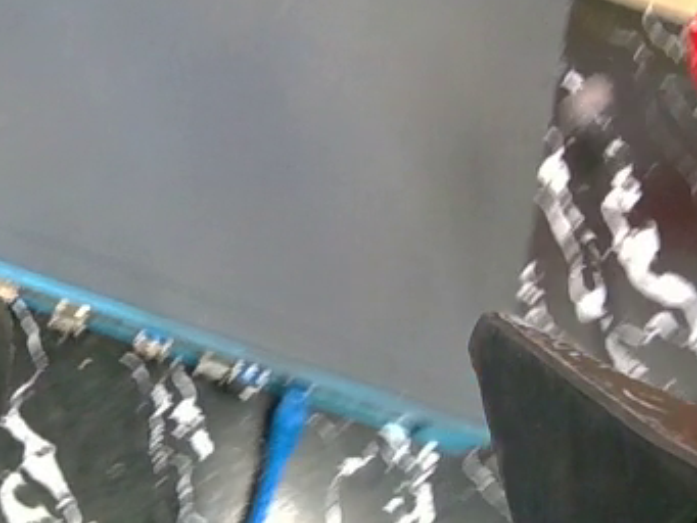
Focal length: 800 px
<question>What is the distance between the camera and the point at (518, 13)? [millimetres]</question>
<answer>About 430 millimetres.</answer>
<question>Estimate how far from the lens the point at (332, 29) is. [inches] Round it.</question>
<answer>About 16 inches.</answer>
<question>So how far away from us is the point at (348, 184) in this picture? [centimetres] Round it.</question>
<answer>About 37 centimetres.</answer>
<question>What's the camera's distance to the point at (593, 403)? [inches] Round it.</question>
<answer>About 4 inches.</answer>
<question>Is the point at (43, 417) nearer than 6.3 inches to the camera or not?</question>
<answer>No.</answer>
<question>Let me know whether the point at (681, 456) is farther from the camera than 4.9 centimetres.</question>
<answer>Yes.</answer>
